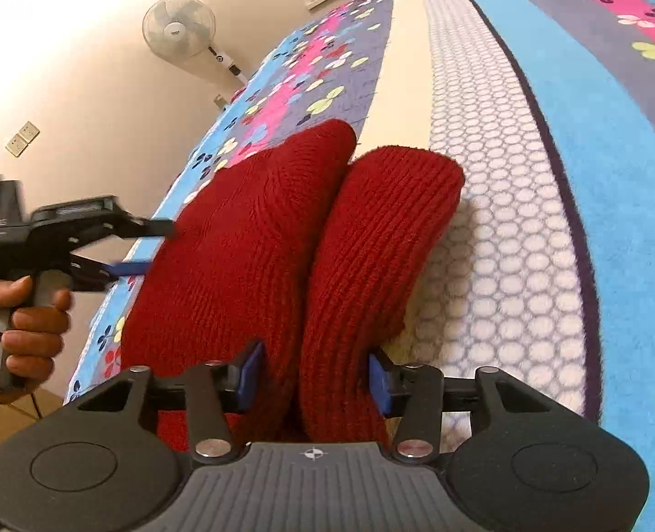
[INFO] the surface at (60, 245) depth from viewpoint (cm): 20.9
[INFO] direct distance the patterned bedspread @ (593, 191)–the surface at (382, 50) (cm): 51.5
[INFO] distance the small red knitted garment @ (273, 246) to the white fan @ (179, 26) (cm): 197.8
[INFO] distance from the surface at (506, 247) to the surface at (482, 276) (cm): 2.6
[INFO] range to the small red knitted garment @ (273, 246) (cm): 18.1
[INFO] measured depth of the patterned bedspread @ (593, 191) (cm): 18.0
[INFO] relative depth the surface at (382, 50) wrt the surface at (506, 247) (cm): 34.7
